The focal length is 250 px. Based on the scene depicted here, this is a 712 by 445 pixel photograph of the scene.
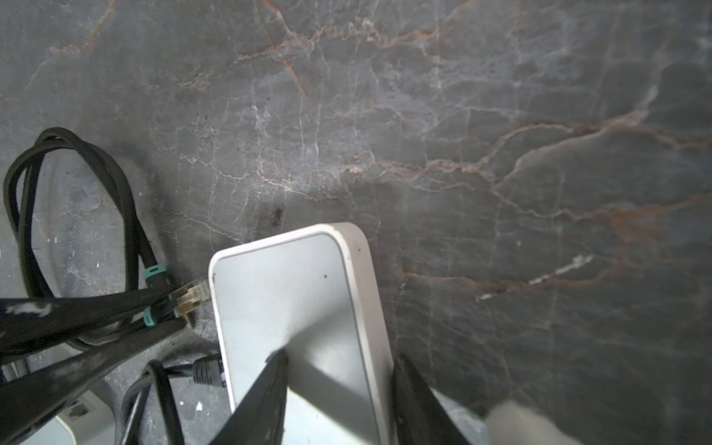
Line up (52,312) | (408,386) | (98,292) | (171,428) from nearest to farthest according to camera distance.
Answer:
(408,386) < (52,312) < (171,428) < (98,292)

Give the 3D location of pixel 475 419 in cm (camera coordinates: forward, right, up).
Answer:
(9.0, 4.8, -6.6)

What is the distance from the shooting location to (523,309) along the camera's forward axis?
0.083 metres

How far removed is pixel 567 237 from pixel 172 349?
208mm

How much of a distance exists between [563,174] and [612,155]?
0.040 ft

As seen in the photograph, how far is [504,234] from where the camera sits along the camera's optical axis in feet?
0.277

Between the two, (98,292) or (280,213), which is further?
(98,292)

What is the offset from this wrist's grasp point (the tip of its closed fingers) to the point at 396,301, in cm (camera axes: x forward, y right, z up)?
(0.6, 2.3, 2.1)

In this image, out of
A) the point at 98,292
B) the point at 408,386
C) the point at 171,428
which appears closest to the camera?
the point at 408,386

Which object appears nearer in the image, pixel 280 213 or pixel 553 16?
pixel 553 16

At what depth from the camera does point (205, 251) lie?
0.143 metres

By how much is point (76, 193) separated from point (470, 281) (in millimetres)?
289

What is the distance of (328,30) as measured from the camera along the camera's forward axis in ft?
0.355

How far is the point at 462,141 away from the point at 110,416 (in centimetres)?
28.8

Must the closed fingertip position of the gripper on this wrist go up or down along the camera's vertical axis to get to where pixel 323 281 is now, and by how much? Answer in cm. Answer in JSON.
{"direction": "up", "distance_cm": 3.2}

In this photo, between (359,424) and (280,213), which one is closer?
(359,424)

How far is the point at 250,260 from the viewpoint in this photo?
0.314ft

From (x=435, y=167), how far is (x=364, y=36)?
5.9cm

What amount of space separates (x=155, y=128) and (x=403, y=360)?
0.188 m

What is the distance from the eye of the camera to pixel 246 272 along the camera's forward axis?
97 millimetres

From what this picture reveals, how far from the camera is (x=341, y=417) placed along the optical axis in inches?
3.32

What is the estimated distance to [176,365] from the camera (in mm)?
156

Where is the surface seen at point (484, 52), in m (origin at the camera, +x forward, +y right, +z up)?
(0.085, 0.049, 0.055)

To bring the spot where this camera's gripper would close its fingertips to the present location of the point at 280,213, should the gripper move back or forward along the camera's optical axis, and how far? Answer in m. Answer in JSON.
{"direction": "forward", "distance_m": 0.027}

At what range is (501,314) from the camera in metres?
0.085

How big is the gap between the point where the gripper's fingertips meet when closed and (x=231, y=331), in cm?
4.6

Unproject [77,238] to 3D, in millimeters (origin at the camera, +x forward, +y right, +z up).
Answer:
(205, -218, -12)
